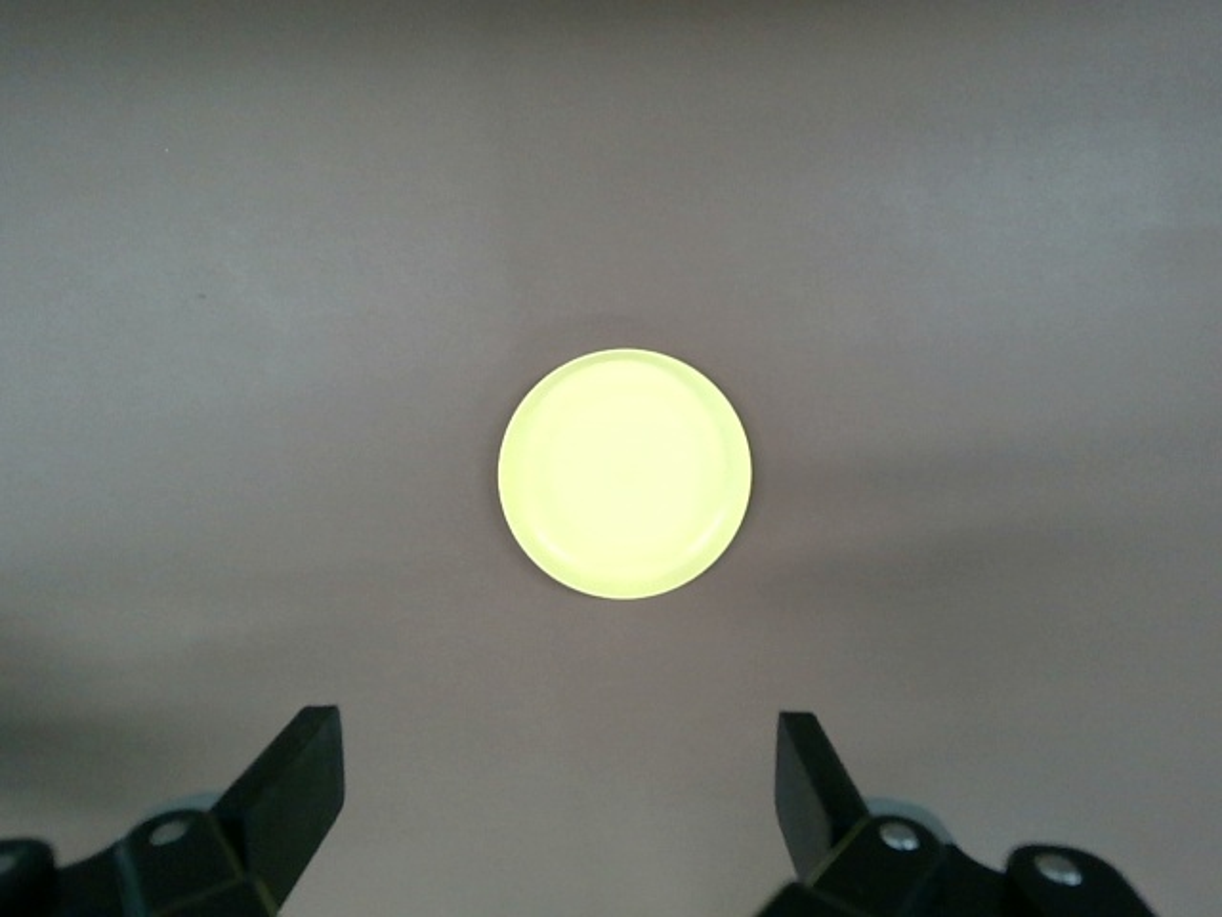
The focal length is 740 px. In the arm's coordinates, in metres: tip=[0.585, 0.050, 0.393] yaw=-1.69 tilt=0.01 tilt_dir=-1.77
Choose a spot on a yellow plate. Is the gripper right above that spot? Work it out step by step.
Yellow plate: pixel (625, 470)
Where the gripper would land: (589, 481)
Gap right in the image ≈ 0.026 m
Gap up in the image ≈ 0.007 m
Image right, in the arm's axes = (cos(yaw), sin(yaw)) = (cos(-1.69), sin(-1.69)) = (-0.119, -0.993)
Image up, in the arm's axes = (-sin(yaw), cos(yaw)) = (0.993, -0.119)
Move = gap right * image right + gap up * image up = 0.026 * (-0.119, -0.993) + 0.007 * (0.993, -0.119) = (0.004, -0.027) m
New position = tip + move = (0.585, 0.050) + (0.004, -0.027) = (0.589, 0.023) m
Length of the move = sqrt(0.004^2 + (-0.027)^2) = 0.027 m
Lined up (within 0.02 m)? 0.027 >= 0.02, so no
